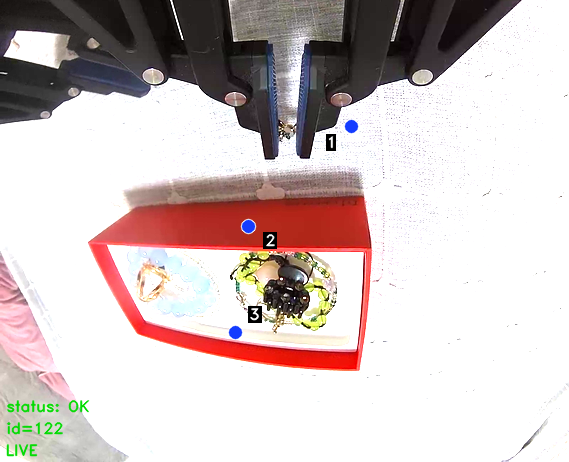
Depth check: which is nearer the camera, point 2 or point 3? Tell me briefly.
Between point 3 and point 2, the nearer to the camera turns out to be point 2.
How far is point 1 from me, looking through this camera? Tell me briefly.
From where the picture was taken, point 1 is about 0.13 m away.
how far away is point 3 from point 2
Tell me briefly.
Measured point to point, point 2 and point 3 are 0.08 m apart.
